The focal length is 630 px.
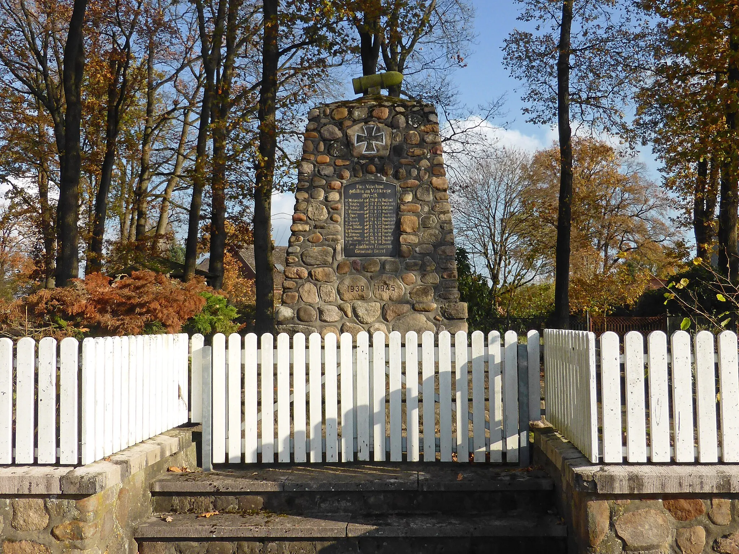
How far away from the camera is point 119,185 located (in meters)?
24.2

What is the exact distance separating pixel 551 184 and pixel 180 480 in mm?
25083

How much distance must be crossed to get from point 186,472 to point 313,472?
1.01 meters

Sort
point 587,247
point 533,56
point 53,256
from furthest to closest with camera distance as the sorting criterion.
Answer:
point 587,247, point 53,256, point 533,56

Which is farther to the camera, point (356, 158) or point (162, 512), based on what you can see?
point (356, 158)

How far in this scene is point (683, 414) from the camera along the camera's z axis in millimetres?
3768

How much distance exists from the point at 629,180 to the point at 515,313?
10693 mm

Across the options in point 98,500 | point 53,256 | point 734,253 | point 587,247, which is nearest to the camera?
point 98,500

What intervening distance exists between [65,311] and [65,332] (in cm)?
123

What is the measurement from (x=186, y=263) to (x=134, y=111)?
10.0 metres

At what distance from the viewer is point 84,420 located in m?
3.82

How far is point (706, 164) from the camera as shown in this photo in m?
16.5

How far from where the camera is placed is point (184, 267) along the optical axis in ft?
51.1

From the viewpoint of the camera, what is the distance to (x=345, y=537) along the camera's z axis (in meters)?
4.09

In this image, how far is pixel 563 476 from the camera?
13.4 feet

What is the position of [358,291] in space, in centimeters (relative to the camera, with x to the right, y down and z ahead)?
(-13, 18, 761)

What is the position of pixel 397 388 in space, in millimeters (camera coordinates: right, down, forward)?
(220, 865, 4910)

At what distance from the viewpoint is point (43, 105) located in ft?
68.5

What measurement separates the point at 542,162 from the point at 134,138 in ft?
53.6

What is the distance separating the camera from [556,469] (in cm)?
432

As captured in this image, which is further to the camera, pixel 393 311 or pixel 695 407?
pixel 393 311

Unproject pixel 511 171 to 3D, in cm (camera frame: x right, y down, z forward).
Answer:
(510, -380, 2267)
